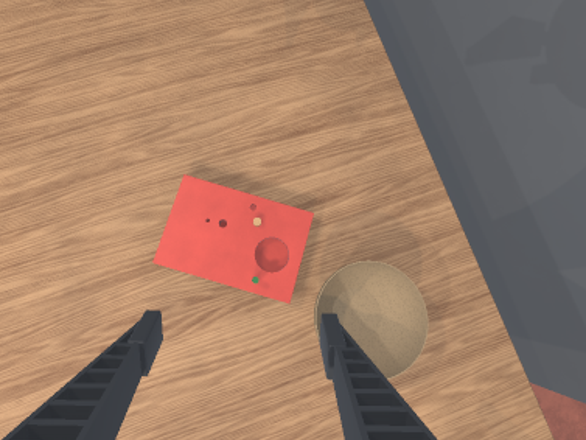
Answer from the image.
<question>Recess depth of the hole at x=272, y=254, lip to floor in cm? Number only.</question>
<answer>1</answer>
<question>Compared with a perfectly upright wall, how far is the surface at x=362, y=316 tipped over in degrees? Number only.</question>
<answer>90</answer>
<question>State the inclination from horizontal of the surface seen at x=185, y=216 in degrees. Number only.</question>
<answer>0</answer>
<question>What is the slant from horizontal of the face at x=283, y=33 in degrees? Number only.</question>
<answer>0</answer>
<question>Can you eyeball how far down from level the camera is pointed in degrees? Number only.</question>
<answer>79</answer>
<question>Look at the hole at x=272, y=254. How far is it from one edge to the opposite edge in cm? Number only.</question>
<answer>4</answer>
